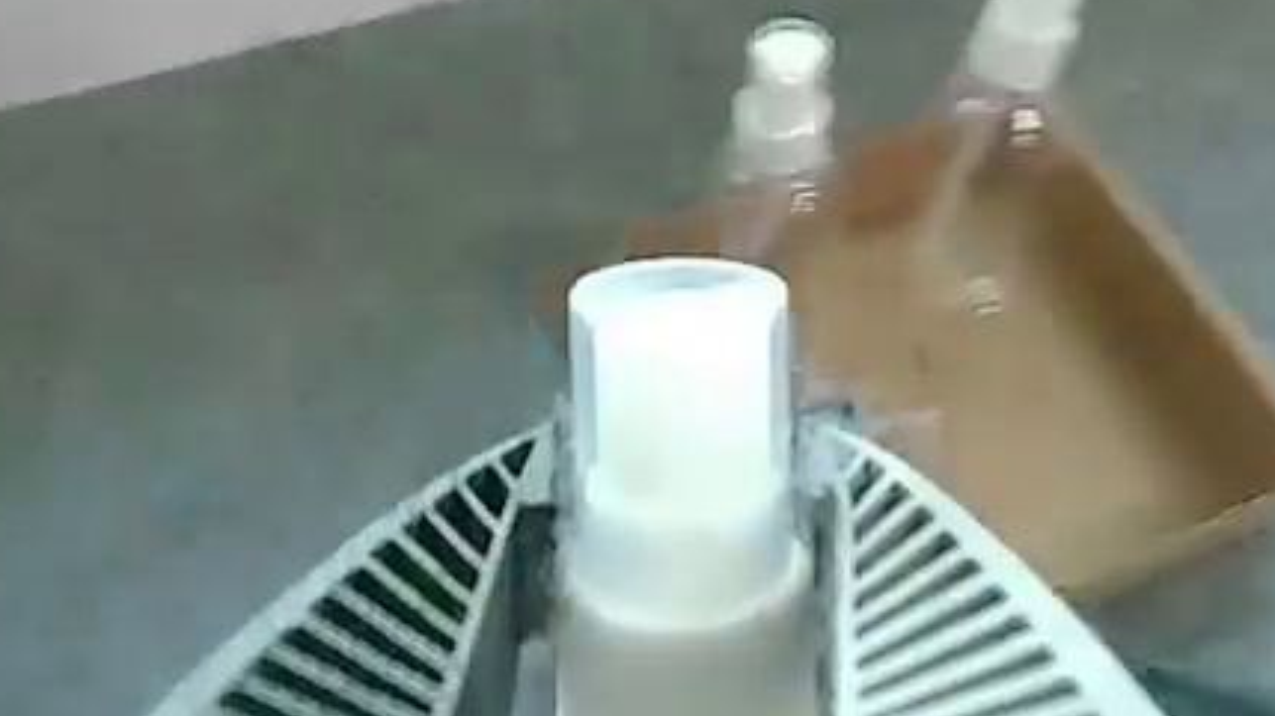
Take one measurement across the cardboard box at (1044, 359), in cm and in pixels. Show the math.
Real size ~ 15.9 cm
Edges: (849, 155), (1223, 546)
Size in the image = sqrt((1223 - 849)**2 + (546 - 155)**2) = 541 px
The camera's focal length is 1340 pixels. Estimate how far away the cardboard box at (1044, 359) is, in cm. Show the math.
Distance from the camera = focal length * real size / size in the image = 1340 * 15.9 / 541 = 39.4 cm
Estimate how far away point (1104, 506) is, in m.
0.401
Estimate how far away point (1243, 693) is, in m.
0.231
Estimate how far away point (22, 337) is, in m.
0.477
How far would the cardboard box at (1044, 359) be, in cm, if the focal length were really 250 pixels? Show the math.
Distance from the camera = focal length * real size / size in the image = 250 * 15.9 / 541 = 7.3 cm
